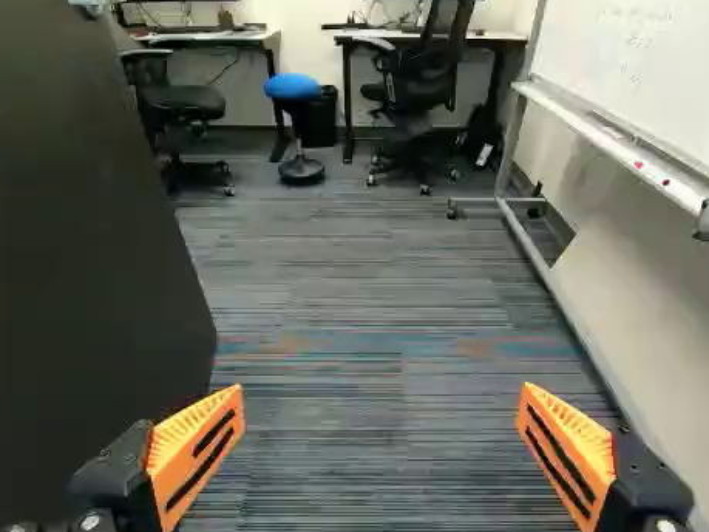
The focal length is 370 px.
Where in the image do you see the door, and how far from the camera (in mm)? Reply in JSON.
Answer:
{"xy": [19, 234], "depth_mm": 483}

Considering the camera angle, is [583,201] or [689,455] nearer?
[689,455]

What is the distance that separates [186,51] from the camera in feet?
10.172

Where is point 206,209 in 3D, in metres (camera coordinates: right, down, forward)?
(-0.875, -0.323, 2.276)

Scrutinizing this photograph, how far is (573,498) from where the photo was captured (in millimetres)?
120

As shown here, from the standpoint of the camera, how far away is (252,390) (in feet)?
3.910

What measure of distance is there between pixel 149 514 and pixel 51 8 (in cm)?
76.9

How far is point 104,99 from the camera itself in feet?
2.406

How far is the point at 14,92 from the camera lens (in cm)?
50.6

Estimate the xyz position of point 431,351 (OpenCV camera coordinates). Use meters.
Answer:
(0.282, 0.315, 1.312)

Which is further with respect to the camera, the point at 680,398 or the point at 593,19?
the point at 593,19

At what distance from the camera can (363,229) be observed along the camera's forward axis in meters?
2.070

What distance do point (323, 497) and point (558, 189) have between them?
1.914 metres

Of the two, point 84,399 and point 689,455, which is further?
point 689,455

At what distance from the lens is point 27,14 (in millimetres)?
544

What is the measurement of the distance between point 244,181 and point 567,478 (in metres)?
2.703

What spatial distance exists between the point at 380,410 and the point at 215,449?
3.383 ft

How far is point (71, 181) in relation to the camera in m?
0.611
